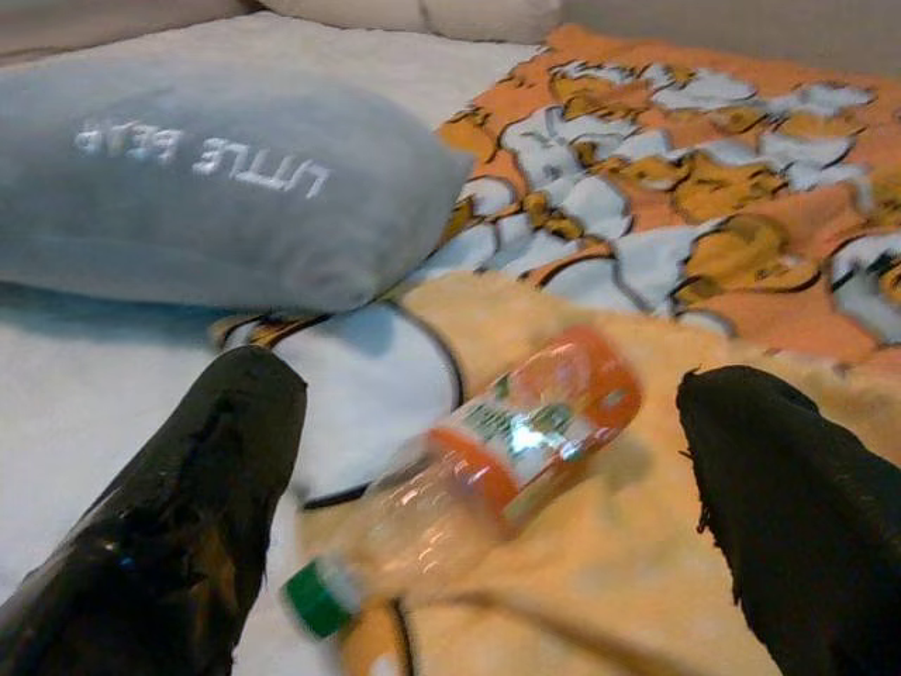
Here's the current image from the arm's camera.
> If the cap at pixel (320, 611) were turned to face toward the plastic bottle at pixel (473, 489), which way would it face in the image, left or right?
Right.
> Standing equally far from each, which of the plastic bottle at pixel (473, 489) or the cap at pixel (320, 611) would call for the longer focal length to fill the shot?
The cap.
> Which of the two gets the smaller horizontal pixel coordinate, the plastic bottle at pixel (473, 489) or the cap at pixel (320, 611)?
The cap.
> If you need the shorter item, which of the cap at pixel (320, 611) or the plastic bottle at pixel (473, 489) should you not choose?
The plastic bottle.
